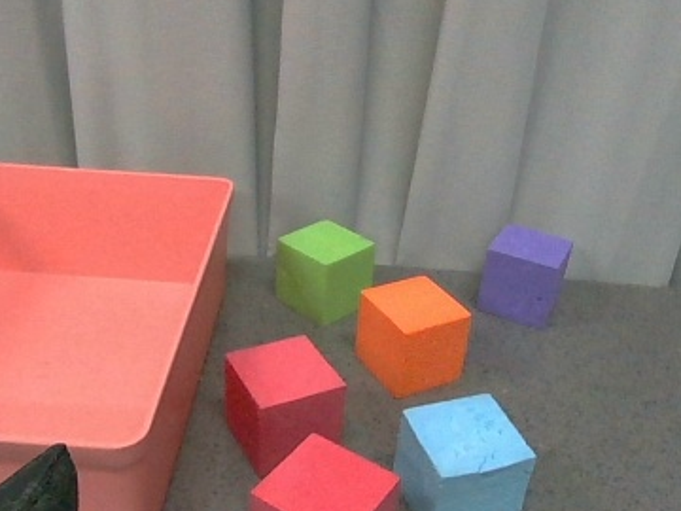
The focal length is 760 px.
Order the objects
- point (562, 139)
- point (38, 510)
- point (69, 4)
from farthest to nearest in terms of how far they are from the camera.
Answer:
point (562, 139), point (69, 4), point (38, 510)

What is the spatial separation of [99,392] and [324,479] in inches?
8.58

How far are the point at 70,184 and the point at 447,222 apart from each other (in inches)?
13.32

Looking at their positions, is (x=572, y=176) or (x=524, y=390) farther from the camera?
(x=572, y=176)

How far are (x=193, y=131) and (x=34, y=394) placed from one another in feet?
0.94

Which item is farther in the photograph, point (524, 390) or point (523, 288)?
point (523, 288)

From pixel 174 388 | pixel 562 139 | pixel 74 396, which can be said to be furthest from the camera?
pixel 562 139

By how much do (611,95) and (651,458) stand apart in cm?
31.1

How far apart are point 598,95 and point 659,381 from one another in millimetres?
247

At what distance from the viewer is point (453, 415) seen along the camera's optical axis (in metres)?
0.45

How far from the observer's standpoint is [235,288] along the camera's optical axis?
68.3 cm

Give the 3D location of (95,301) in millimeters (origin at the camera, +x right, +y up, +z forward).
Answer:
(-210, -40, 639)

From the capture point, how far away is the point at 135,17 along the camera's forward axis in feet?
2.14

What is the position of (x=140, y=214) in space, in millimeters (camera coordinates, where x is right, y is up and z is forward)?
(-171, 34, 650)

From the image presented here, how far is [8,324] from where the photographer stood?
0.60 meters

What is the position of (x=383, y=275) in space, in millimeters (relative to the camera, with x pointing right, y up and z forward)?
(40, -20, 724)

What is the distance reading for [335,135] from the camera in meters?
0.69

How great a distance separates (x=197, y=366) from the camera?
20.68 inches

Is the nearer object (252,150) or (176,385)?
(176,385)

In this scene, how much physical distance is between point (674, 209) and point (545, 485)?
341 mm

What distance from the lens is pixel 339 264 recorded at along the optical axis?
0.62 m

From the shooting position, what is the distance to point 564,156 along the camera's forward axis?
0.70 metres

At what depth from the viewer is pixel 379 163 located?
0.72 m
